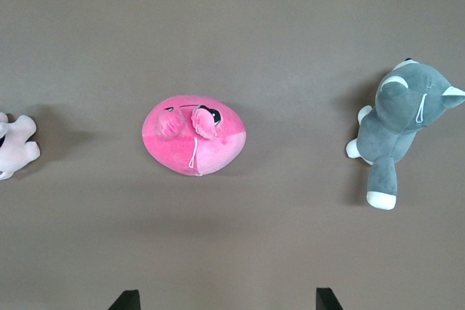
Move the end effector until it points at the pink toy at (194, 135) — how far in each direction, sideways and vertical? 7.4 cm to the left, then 10.5 cm up
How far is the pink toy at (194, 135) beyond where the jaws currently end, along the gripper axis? about 33.8 cm
